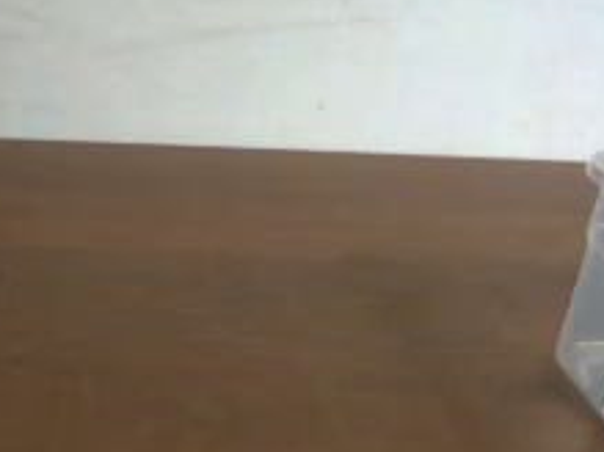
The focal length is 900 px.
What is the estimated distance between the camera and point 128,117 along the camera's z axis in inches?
24.17

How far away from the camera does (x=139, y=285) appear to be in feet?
1.509

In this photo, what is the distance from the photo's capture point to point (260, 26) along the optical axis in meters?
0.603

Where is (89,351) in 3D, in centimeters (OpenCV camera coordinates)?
(-9.8, 5.8, 40.4)

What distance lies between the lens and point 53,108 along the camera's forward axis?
601 mm

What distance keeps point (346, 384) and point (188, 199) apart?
18.9 centimetres

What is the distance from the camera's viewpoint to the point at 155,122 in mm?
620

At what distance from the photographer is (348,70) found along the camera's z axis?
2.062 ft

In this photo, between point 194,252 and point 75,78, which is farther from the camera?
point 75,78

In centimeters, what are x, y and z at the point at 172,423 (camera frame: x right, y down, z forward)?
(-5.4, 8.2, 37.0)

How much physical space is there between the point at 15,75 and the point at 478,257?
1.034ft

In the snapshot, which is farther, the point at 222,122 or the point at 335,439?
the point at 222,122

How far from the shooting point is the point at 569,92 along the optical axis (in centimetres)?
66.6

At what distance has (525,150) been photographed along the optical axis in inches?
26.81

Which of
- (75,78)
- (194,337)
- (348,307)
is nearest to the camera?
(194,337)

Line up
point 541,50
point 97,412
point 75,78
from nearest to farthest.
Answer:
point 97,412, point 75,78, point 541,50

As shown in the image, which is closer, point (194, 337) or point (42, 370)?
point (42, 370)

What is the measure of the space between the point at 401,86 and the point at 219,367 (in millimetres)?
299

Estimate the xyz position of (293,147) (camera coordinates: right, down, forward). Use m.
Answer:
(-0.009, -0.055, 0.649)

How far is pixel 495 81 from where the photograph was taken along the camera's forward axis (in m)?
0.653

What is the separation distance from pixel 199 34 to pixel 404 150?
0.168 m

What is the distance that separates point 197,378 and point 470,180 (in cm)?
29.9
